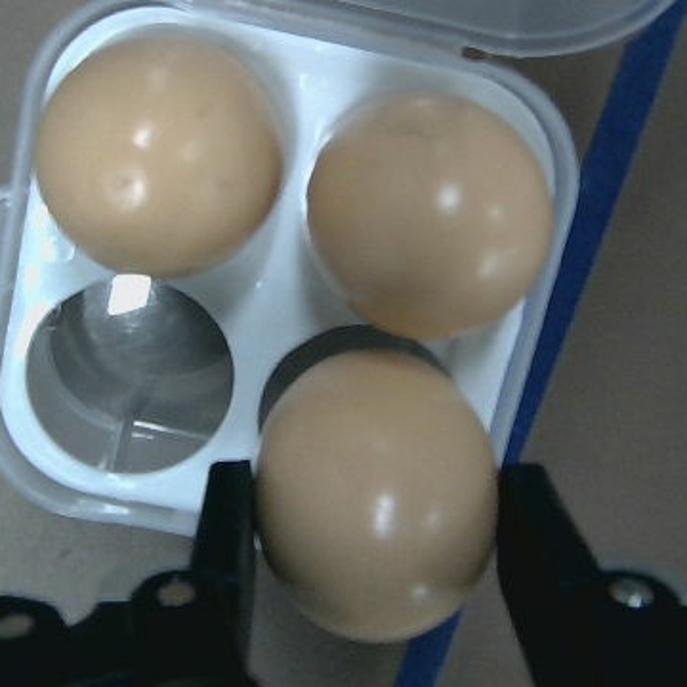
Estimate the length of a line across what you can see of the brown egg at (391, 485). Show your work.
Actual size: about 4.0 cm
Opposite edges: (254, 485), (495, 485)
Size in pixels = 495 - 254 = 241 px
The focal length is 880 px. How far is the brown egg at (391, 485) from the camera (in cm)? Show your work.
Distance from the camera = focal length * actual size / size in pixels = 880 * 4.0 / 241 = 14.6 cm
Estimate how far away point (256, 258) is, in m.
0.171
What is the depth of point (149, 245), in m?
0.142
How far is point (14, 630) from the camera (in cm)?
10.2
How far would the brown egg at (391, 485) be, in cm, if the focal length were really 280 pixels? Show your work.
Distance from the camera = focal length * actual size / size in pixels = 280 * 4.0 / 241 = 4.6 cm
